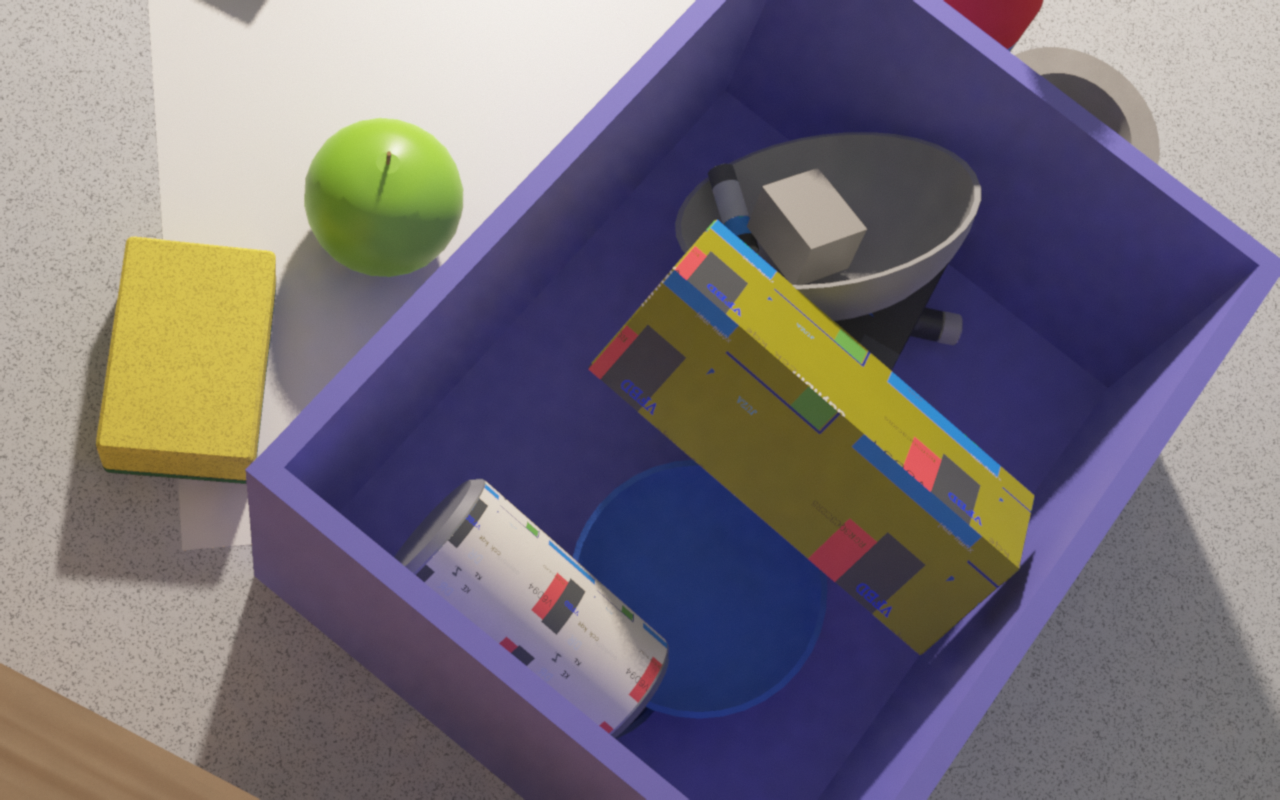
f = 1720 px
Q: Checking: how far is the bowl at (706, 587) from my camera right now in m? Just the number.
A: 0.863
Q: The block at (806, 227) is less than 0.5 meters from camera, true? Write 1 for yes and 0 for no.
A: 0
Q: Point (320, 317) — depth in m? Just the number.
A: 0.909
